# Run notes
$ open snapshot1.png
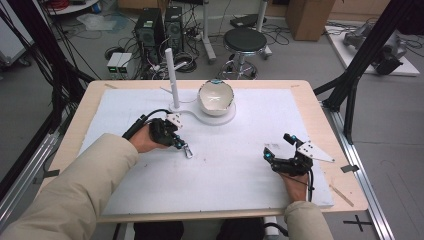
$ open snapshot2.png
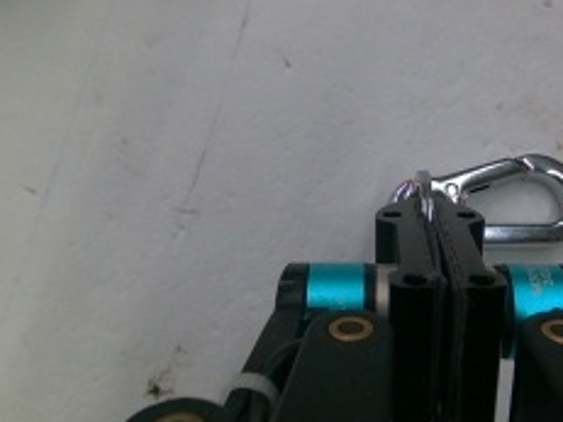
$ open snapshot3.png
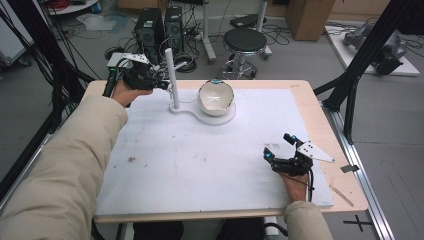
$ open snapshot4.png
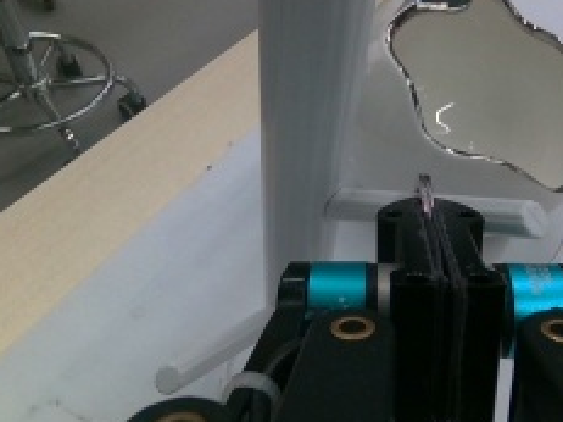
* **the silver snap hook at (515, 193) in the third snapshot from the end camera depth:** 12.5 cm
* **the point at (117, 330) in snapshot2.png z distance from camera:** 13.1 cm
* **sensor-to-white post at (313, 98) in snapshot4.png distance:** 10.2 cm
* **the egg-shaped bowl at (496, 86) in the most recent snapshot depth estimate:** 28.7 cm
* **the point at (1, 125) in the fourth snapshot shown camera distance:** 122.7 cm
